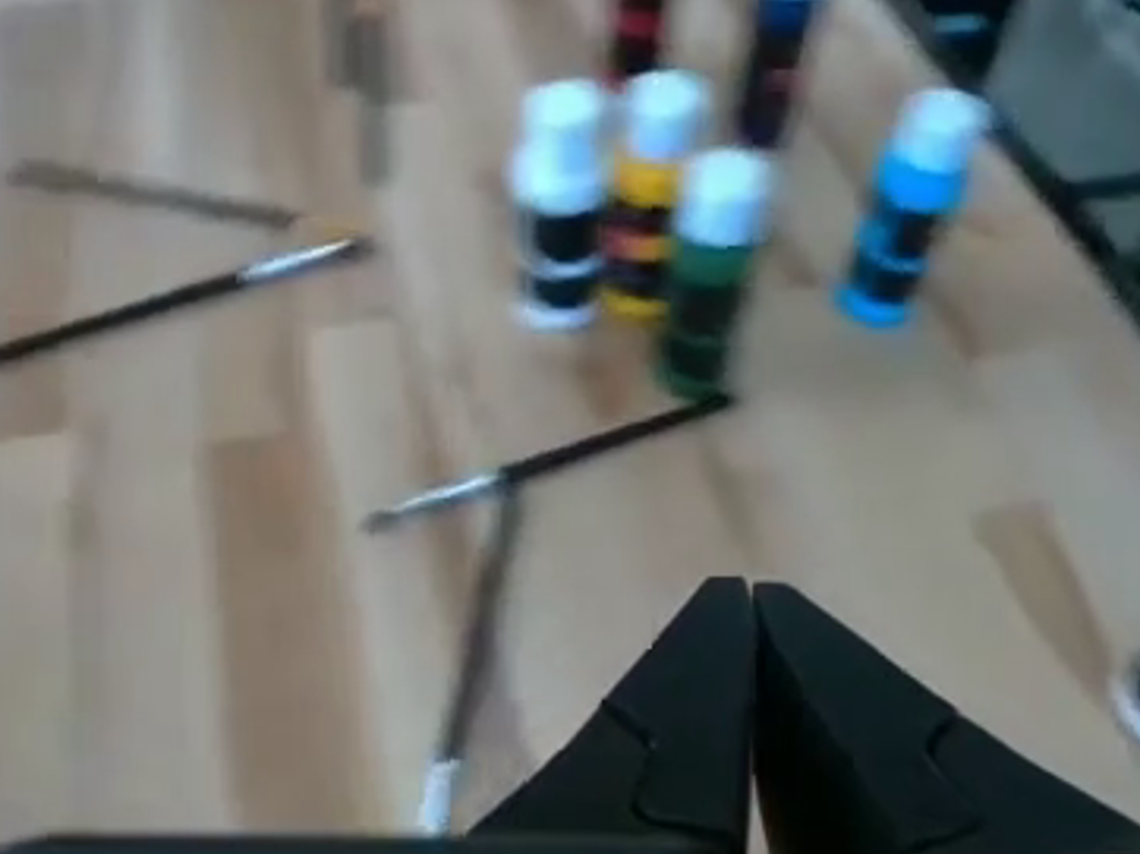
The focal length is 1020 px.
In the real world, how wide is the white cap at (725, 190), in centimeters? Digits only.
2.9

